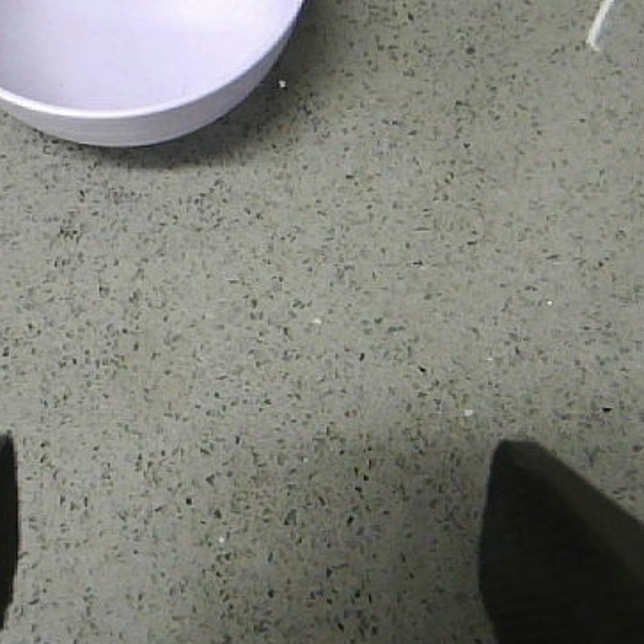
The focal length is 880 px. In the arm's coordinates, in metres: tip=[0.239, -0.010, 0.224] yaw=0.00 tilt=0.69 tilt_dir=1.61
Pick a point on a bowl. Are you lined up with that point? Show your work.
Bowl: at (114, 13)
Going straight down, the gripper lands at: (261, 542)
Offset right in the picture ≈ -0.058 m
Offset up in the picture ≈ 0.196 m
Picture right, in the arm's axes = (cos(yaw), sin(yaw)) = (cos(0.00), sin(0.00)) = (1.000, 0.000)
Picture up, in the arm's axes = (-sin(yaw), cos(yaw)) = (0.000, 1.000)
Move = offset right · picture right + offset up · picture up = -0.058 · (1.000, 0.000) + 0.196 · (0.000, 1.000) = (-0.058, 0.196) m
Goal = tip + move = (0.239, -0.010) + (-0.058, 0.196) = (0.181, 0.186) m
Length of the move = √((-0.058)² + 0.196²) = 0.204 m
Lined up (within 0.02 m)? 0.204 ≥ 0.02, so no
